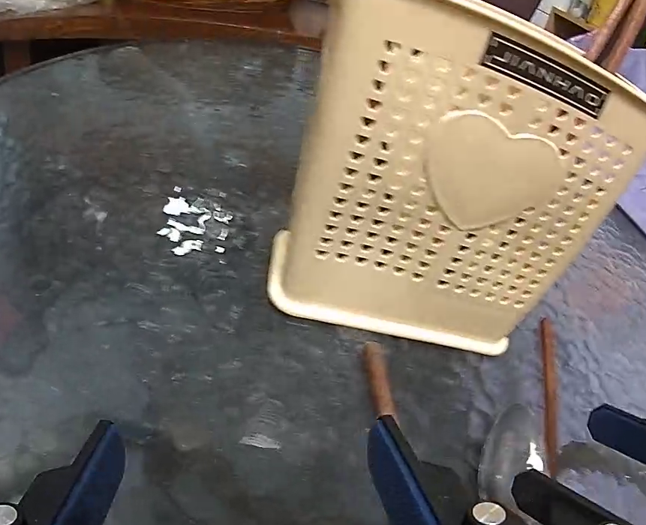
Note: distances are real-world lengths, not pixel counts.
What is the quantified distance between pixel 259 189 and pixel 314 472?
0.186m

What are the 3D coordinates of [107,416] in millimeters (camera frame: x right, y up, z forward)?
(-82, -59, 156)

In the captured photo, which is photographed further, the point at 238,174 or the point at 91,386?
the point at 238,174

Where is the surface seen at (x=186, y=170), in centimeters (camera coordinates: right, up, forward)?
(-8.9, 6.2, 29.2)

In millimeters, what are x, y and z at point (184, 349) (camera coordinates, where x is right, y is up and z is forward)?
(-59, -38, 190)

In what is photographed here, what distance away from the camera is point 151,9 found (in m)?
0.600

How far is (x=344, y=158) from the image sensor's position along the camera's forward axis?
16.4cm

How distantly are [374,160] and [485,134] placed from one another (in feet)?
0.138

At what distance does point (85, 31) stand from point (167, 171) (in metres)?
0.464

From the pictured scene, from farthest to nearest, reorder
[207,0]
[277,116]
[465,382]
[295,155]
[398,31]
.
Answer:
1. [207,0]
2. [277,116]
3. [295,155]
4. [465,382]
5. [398,31]

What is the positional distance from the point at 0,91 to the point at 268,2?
0.482 meters

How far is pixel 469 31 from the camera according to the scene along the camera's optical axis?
128 millimetres

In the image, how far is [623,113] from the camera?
5.53 inches

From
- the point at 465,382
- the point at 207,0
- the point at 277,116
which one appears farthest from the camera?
the point at 207,0

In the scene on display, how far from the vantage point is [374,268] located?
202 millimetres

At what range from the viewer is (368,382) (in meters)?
0.204

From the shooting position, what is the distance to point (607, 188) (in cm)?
16.4

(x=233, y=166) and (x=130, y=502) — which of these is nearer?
(x=130, y=502)

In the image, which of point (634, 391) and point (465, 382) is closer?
point (465, 382)

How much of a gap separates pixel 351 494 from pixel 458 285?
4.11 inches

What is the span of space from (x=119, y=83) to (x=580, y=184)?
0.387 m

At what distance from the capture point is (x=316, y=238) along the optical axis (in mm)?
191

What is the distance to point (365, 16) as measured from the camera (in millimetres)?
128
